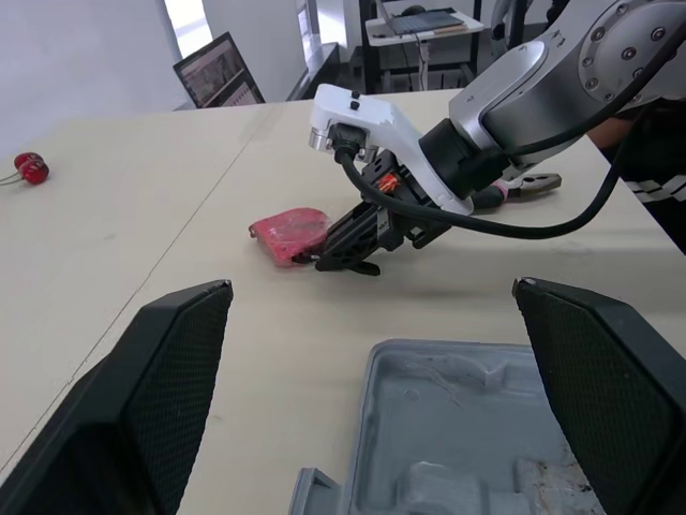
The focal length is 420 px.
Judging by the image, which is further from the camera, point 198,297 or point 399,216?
point 399,216

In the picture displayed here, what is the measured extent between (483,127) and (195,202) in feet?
1.03

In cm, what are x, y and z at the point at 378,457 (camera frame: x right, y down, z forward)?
(1.8, 9.0, 19.1)

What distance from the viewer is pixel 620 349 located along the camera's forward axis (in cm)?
6.6

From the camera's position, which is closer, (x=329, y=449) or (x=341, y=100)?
(x=329, y=449)

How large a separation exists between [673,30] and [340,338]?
0.23 metres

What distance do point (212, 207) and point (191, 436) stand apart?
0.38 m

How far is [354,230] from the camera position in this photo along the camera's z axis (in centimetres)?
28.5

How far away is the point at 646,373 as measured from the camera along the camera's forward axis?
61 mm

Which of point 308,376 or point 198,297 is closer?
point 198,297

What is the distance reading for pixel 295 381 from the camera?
0.798ft

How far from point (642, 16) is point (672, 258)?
0.17m

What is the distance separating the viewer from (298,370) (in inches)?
9.79

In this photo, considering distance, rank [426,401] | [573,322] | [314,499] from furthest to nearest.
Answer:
[426,401]
[314,499]
[573,322]

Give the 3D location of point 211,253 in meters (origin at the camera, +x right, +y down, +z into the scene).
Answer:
(-0.111, -0.004, 0.365)

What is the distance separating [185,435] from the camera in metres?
0.07

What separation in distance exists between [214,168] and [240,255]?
0.658 ft

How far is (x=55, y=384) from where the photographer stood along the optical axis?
271 millimetres

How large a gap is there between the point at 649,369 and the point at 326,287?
9.82 inches

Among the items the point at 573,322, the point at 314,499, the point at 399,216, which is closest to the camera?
the point at 573,322

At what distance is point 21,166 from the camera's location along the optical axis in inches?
21.06

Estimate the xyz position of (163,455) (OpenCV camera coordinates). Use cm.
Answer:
(-2.8, 3.1, 6.6)

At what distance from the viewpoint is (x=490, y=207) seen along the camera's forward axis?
1.149 ft
